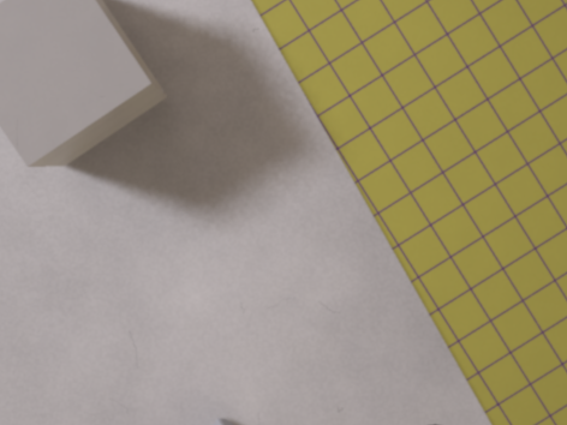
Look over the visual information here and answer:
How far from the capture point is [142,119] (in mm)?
177

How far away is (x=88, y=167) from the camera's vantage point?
0.178 metres

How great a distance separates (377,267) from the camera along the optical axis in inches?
7.19

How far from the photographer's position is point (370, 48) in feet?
0.589

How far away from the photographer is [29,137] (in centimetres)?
14.7

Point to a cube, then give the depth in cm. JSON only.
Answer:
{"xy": [54, 67], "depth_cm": 14.6}

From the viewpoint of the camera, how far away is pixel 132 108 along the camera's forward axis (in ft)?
0.529

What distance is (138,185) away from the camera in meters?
0.178

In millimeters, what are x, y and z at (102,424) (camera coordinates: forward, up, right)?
(182, -52, -44)

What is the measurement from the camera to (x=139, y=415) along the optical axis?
0.598ft

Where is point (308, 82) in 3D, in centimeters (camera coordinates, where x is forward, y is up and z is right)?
(17.9, 3.2, 0.6)

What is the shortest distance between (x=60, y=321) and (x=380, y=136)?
0.296ft
